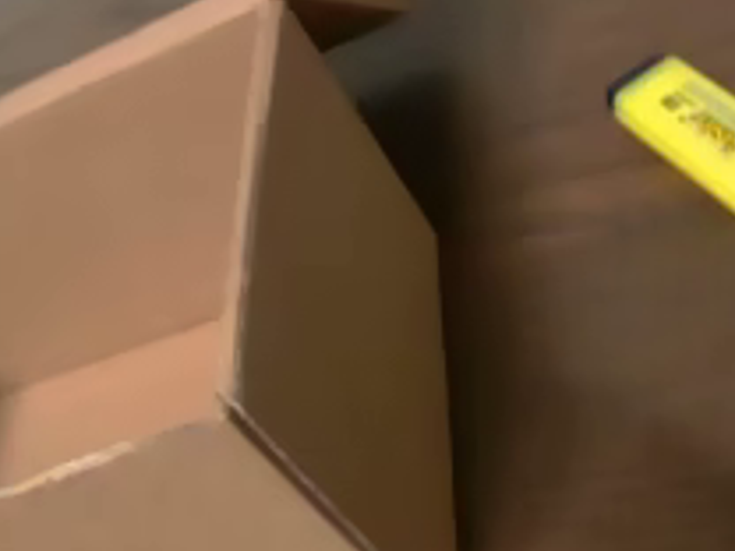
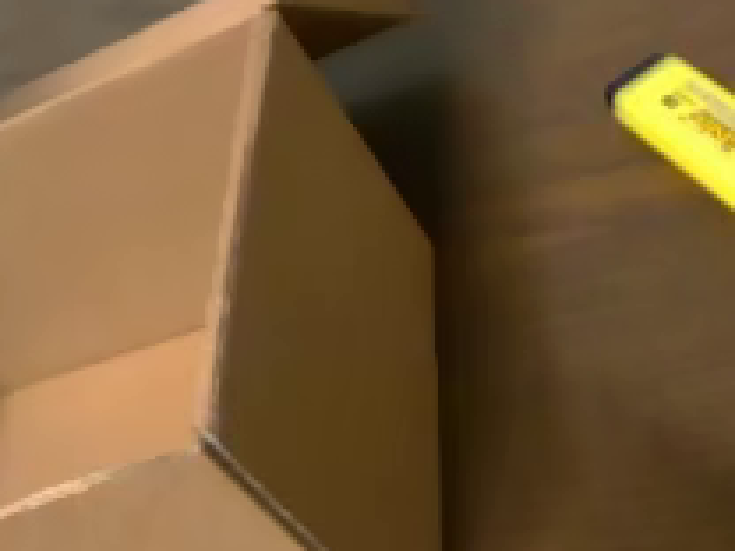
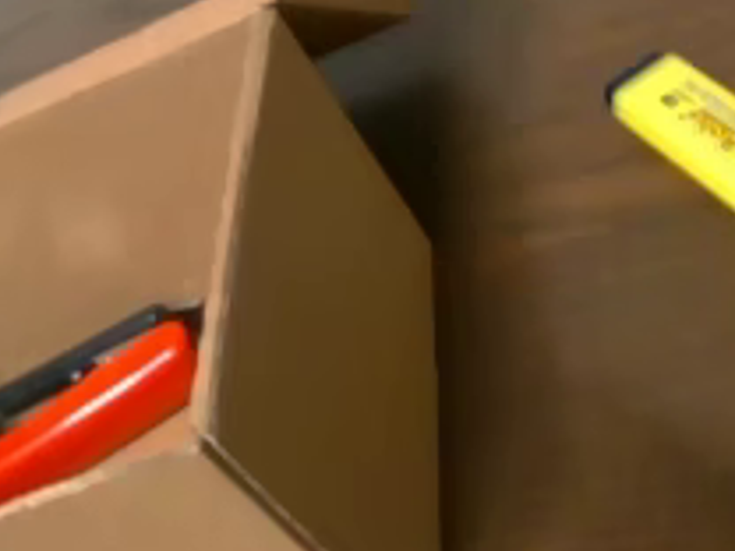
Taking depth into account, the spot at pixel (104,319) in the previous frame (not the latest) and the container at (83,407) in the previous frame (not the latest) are 3.1 centimeters apart.
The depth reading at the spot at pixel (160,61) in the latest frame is 30.4 centimeters.
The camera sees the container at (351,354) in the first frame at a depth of 25.9 centimeters.
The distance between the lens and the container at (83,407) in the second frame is 38.5 centimeters.
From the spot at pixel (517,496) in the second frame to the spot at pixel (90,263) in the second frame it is 15.7 centimeters.
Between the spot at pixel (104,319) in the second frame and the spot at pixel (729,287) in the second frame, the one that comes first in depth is the spot at pixel (729,287) in the second frame.
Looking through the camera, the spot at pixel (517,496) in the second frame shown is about 28.4 centimeters away.
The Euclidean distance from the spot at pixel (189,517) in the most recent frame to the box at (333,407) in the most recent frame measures 4.6 centimeters.
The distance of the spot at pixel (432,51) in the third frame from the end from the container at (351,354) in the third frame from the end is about 19.4 centimeters.
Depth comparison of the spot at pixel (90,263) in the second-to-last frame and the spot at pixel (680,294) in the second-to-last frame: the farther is the spot at pixel (90,263) in the second-to-last frame.
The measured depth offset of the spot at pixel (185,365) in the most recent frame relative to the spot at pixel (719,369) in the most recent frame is 6.8 centimeters.
